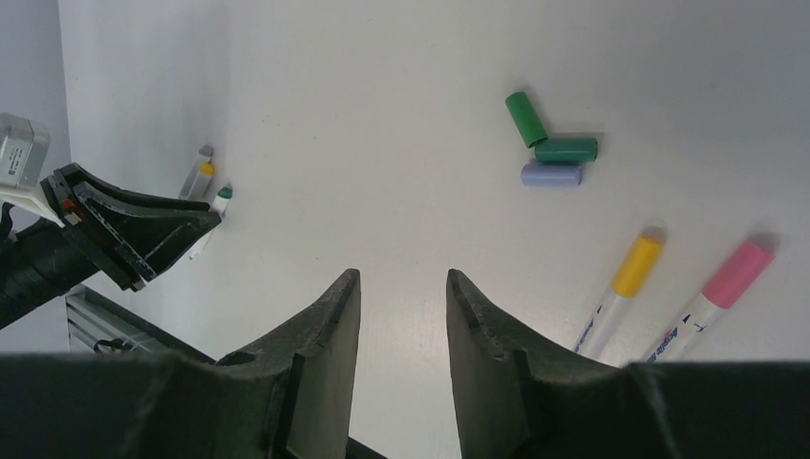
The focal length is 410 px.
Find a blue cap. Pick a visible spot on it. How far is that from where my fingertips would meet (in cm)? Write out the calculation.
Where the fingertips would meet: pixel (403, 276), depth ≈ 14.9 cm
Blue cap: pixel (558, 176), depth ≈ 21.6 cm
Ahead = object depth - fingertip depth = 21.6 - 14.9 = 6.7 cm
Right of the fingertips ≈ 8.1 cm
Down from the fingertips ≈ -4.5 cm
Straight-line distance = √(ahead² + right² + down²) = √(6.7² + 8.1² + (-4.5)²) = 11.4 cm
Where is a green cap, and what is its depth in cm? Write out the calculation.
Location: (519, 104)
Edges: (514, 94), (537, 142)
Apparent size = √((537 - 514)² + (142 - 94)²) = 53 px
Physical size ≈ 3.0 cm
Depth = focal length · physical size / apparent size = 410 · 3.0 / 53 = 23.2 cm
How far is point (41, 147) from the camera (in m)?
0.290
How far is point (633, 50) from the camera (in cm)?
19.8
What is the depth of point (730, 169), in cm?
18.1
